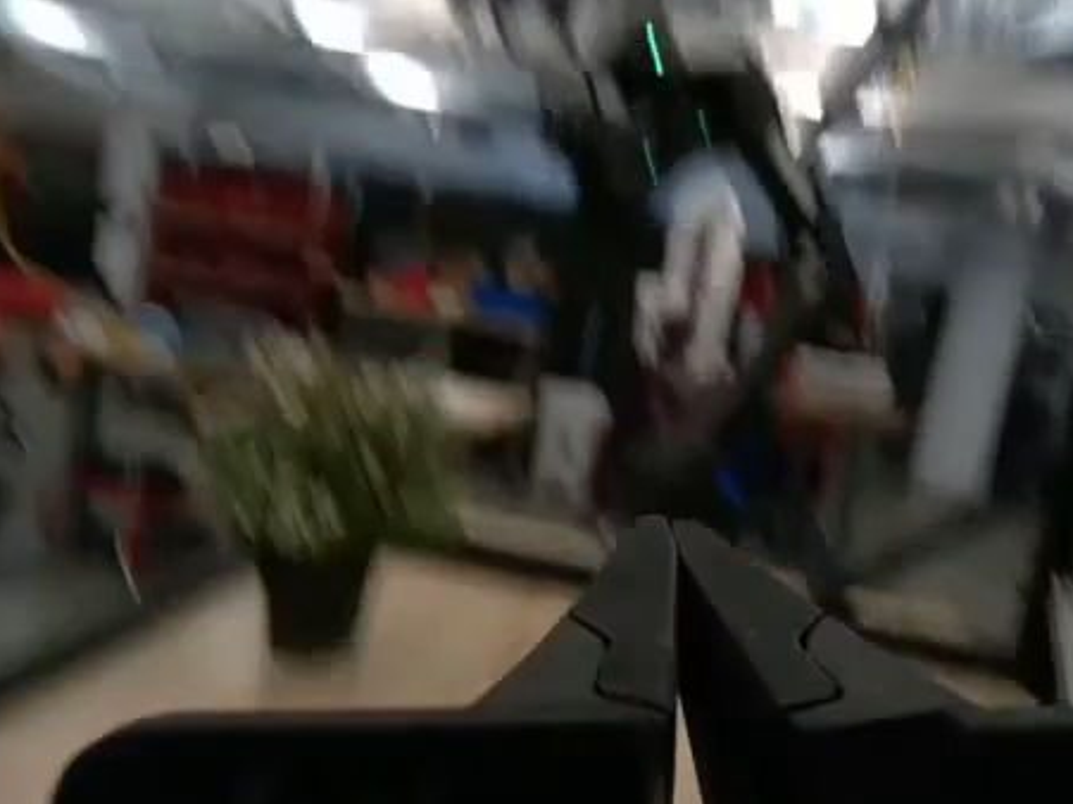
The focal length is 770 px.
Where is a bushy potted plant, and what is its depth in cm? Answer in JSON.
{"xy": [329, 462], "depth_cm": 49.0}
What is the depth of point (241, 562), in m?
0.68
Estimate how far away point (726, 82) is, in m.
0.67
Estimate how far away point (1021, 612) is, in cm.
75.4
